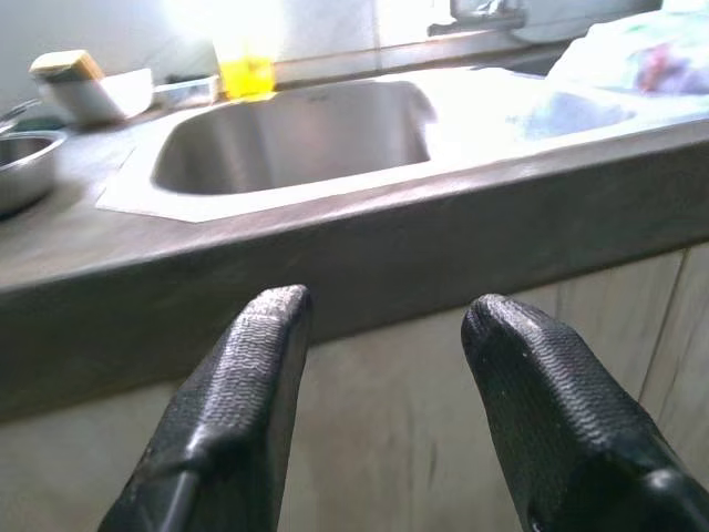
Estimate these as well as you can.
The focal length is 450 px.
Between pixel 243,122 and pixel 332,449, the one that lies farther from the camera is pixel 243,122.
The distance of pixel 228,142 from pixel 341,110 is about 18.2 centimeters.
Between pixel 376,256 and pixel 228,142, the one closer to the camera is pixel 376,256.
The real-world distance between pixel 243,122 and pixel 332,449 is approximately 47.7 centimeters.
